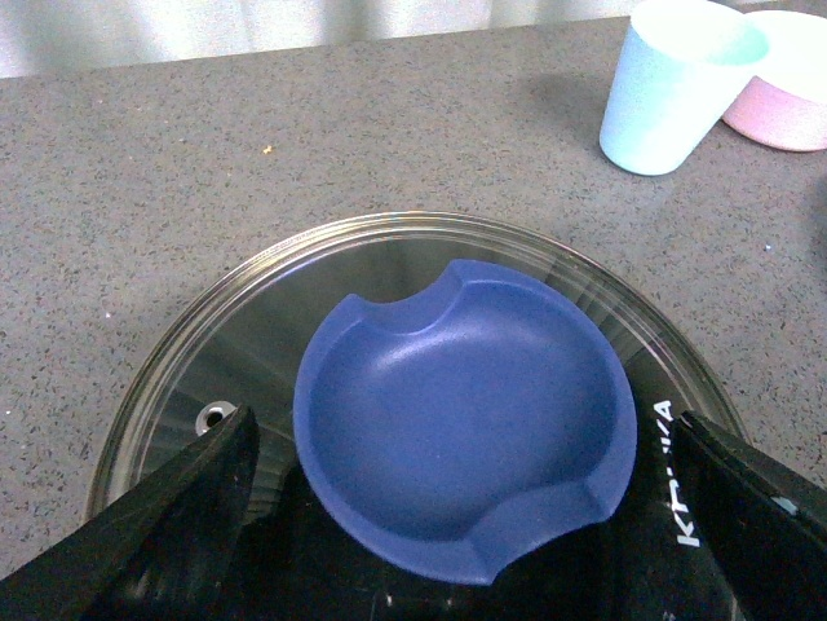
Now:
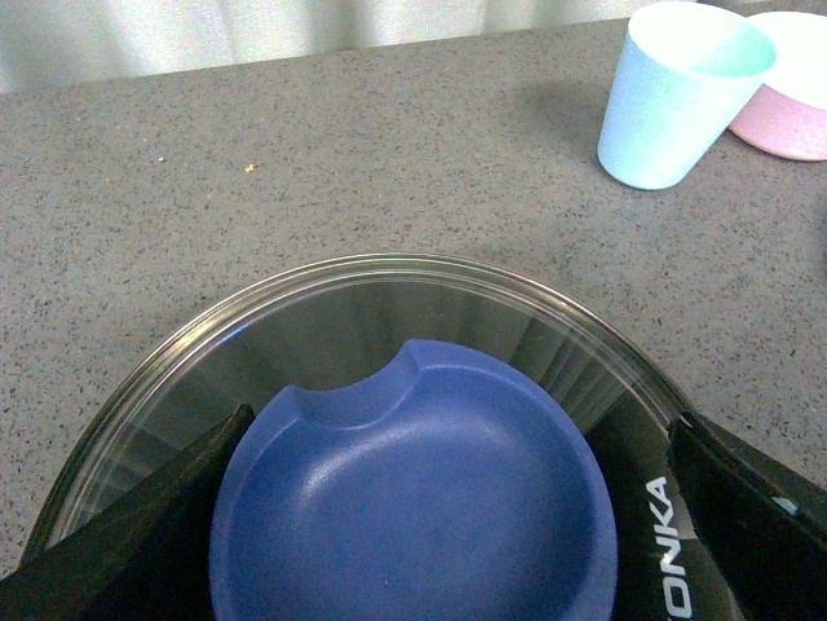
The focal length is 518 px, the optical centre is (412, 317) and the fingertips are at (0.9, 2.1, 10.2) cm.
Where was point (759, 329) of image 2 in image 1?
[751, 304]
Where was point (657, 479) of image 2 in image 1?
[660, 401]
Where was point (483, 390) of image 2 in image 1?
[521, 303]
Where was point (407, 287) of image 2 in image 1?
[426, 244]
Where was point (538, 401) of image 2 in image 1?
[569, 313]
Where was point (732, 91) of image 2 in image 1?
[727, 79]
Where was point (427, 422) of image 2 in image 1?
[472, 328]
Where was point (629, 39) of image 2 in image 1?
[631, 31]
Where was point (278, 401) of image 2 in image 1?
[339, 306]
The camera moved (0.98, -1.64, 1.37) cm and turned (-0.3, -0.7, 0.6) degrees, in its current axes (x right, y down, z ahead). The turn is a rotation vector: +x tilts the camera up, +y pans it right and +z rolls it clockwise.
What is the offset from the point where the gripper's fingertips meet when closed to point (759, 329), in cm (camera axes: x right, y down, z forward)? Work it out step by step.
Same point in image 1: (751, 304)
Lens distortion: small
Without the rotation = (751, 304) rotated by (0.3, 0.7, -0.6) degrees = (760, 298)
Disparity in y = 298 - 329 = -31 px
Pixels from centre = 298 - 317 = -19 px
Depth = (focal length · move down - pixels from centre · move ahead) / disparity = (518 · (-1.64) - (-19) · 1.37) / (-31) = (-849.52 - (-26.03)) / (-31) = -823.49 / (-31) = 26.6 cm
Right of the camera ≈ 18.1 cm
Down from the camera ≈ 0.6 cm
Offset = (right, down, depth) - fingertips = (18.1, 0.6, 26.6) - (0.9, 2.1, 10.2) = (17.2, -1.5, 16.4) cm
Between the fingers? no
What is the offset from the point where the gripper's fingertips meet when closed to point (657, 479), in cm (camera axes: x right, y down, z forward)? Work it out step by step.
Same point in image 1: (660, 401)
Lens distortion: small
Without the rotation = (660, 401) rotated by (0.3, 0.7, -0.6) degrees = (668, 396)
Disparity in y = 396 - 479 = -83 px
Pixels from centre = 396 - 317 = 79 px
Depth = (focal length · move down - pixels from centre · move ahead) / disparity = (518 · (-1.64) - 79 · 1.37) / (-83) = (-849.52 - 108.23) / (-83) = -957.75 / (-83) = 11.5 cm
Right of the camera = (x - centre x) · depth / focal length = (657 - 412) · 11.5 / 518 = 5.4 cm
Down from the camera = (y - centre y) · depth / focal length = (479 - 317) · 11.5 / 518 = 3.6 cm
Offset = (right, down, depth) - fingertips = (5.4, 3.6, 11.5) - (0.9, 2.1, 10.2) = (4.5, 1.5, 1.3) cm
Between the fingers? no
